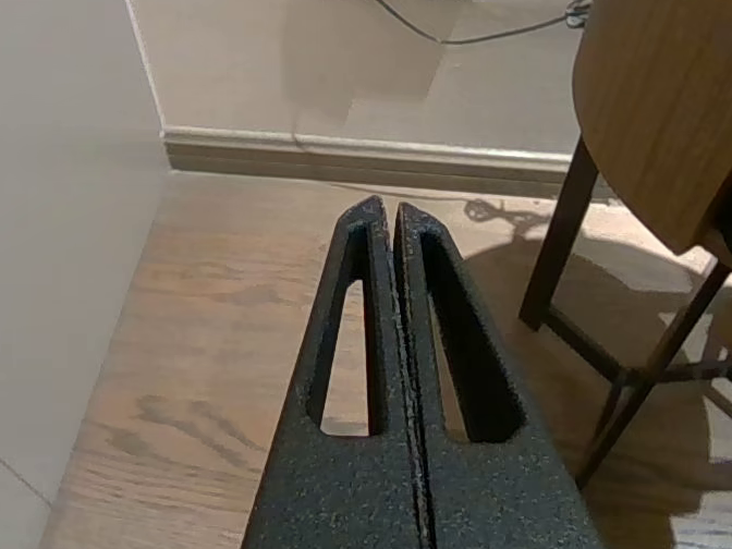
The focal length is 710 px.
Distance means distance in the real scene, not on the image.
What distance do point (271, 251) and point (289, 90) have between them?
0.213 meters

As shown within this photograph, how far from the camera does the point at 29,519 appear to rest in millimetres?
725

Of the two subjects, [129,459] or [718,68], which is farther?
[129,459]

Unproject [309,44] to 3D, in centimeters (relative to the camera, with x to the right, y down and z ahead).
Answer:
(-6.8, -27.3, 83.0)

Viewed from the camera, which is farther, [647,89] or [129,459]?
[129,459]

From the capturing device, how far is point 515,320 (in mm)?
911

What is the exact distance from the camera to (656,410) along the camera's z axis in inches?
33.46

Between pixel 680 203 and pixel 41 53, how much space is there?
0.559m

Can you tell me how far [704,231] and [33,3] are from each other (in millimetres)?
576

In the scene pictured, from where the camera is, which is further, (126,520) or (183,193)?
(183,193)

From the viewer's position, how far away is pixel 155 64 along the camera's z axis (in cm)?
87.0

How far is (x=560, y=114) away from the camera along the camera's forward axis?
897 millimetres

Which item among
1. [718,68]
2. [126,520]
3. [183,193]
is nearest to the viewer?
[718,68]

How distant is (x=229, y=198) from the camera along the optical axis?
994 mm

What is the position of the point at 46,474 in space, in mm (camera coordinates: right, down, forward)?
(-344, 215, 750)

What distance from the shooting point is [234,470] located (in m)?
0.796

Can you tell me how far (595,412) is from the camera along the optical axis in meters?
0.845

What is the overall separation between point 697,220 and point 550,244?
1.275ft

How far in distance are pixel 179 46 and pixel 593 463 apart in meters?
0.671

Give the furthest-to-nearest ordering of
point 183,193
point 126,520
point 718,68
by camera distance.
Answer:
point 183,193, point 126,520, point 718,68

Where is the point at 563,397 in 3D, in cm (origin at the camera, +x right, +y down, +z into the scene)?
(23.2, 14.5, 85.6)

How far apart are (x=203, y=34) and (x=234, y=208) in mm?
252

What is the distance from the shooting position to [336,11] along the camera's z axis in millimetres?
789
